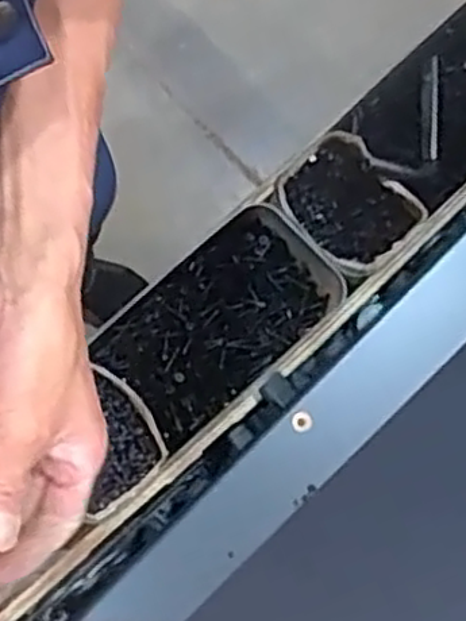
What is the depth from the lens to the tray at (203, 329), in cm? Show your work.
Edge pixels: (136, 393), (309, 243)
Physical size across the view ≈ 21.0 cm
Size in pixels = sqrt((309 - 136)^2 + (393 - 243)^2) = 229 px
Focal length ≈ 890 px
Depth = focal length * physical size / size in pixels = 890 * 21.0 / 229 = 81.6 cm
